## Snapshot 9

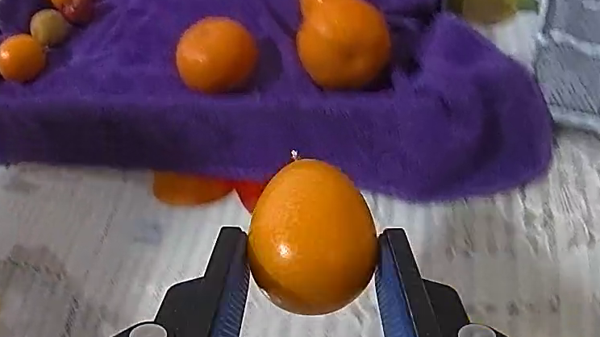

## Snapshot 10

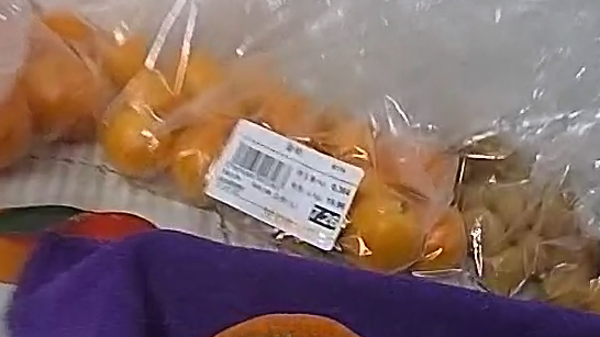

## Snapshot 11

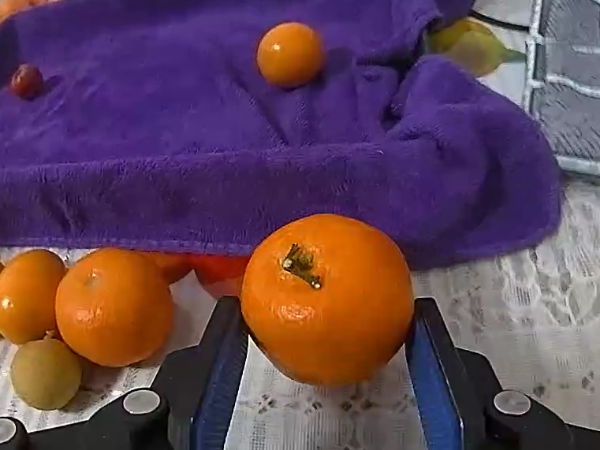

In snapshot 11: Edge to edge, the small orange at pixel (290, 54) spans 3 centimetres.
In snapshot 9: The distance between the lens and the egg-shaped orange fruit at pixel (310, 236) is 11 centimetres.
